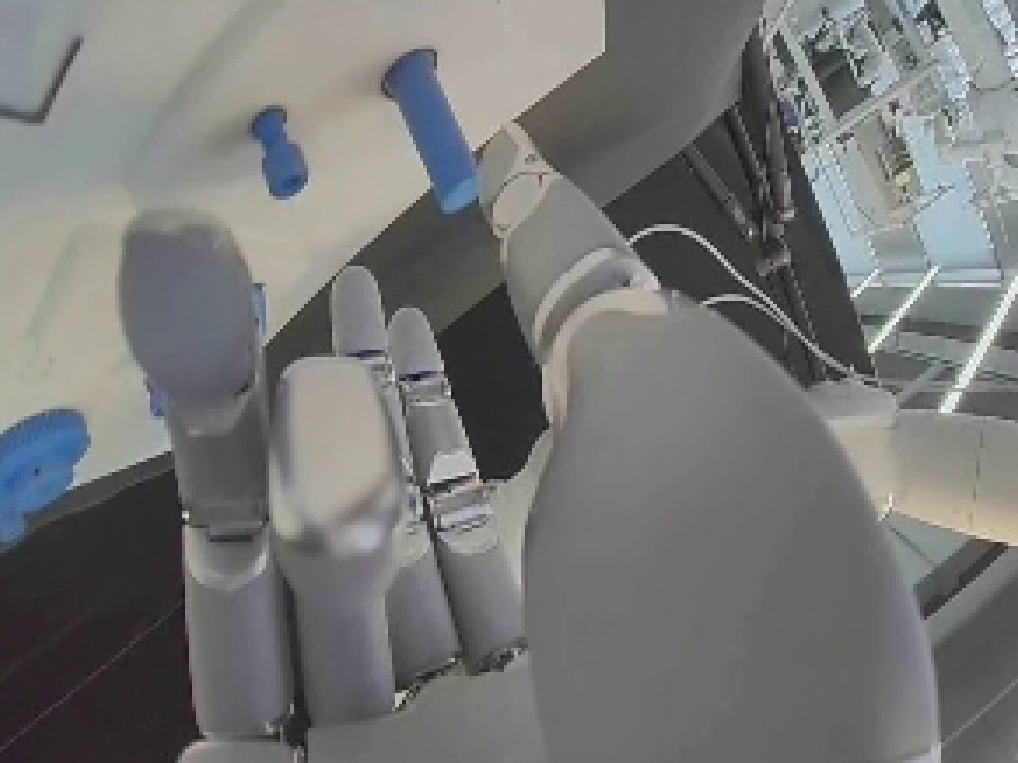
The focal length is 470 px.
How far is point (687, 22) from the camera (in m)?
0.26
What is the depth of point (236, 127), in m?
0.11
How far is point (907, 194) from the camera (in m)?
2.53
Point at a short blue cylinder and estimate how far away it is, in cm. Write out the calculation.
Location: (411, 82)
Opposite edges: (404, 59), (458, 206)
Span in pixels = sqrt((458 - 404)**2 + (206 - 59)**2) = 157 px
Physical span ~ 4.4 cm
Depth = focal length * physical span / span in pixels = 470 * 4.4 / 157 = 13.2 cm
